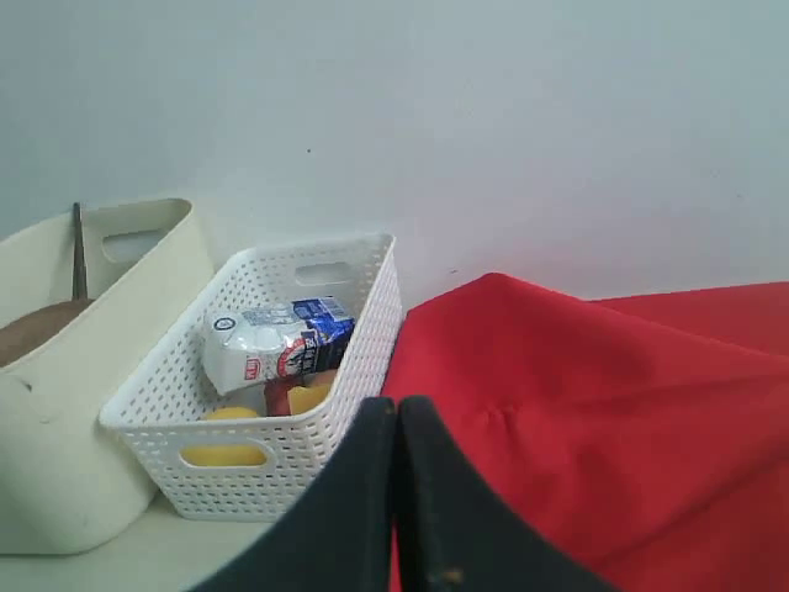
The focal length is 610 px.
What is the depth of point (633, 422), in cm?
33.2
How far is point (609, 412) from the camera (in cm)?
34.3
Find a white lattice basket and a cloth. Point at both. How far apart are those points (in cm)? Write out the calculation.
White lattice basket: at (157, 410), depth ≈ 40.3 cm
Cloth: at (625, 419), depth ≈ 33.5 cm
Gap in the image plane ≈ 28.3 cm
Depth gap = 40.3 - 33.5 = 6.8 cm
Distance = √(gap in the image plane² + depth gap²) = √(28.3² + 6.8²) = 29.1 cm
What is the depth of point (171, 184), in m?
0.51
